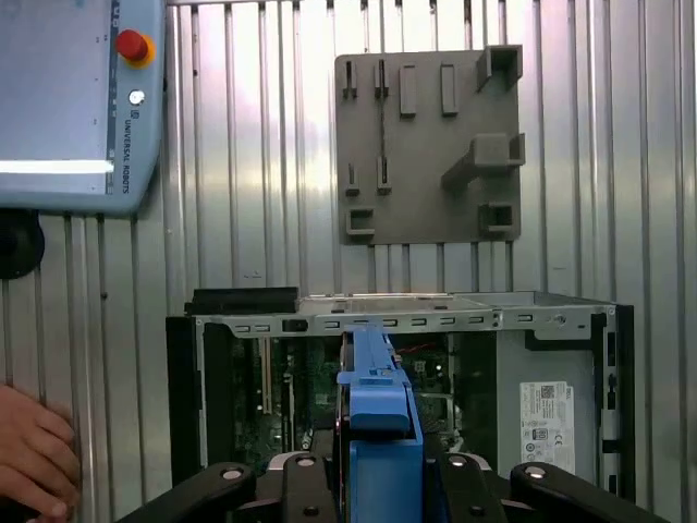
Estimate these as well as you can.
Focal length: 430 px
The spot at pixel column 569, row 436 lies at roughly 34.2 cm from the camera.
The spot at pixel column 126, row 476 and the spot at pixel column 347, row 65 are 54.7 cm apart.
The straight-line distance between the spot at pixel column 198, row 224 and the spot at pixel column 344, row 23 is 29.1 cm.
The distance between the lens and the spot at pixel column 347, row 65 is 48.0 cm.
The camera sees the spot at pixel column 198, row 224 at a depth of 50.8 cm.
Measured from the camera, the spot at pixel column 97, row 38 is 46.6 cm away.
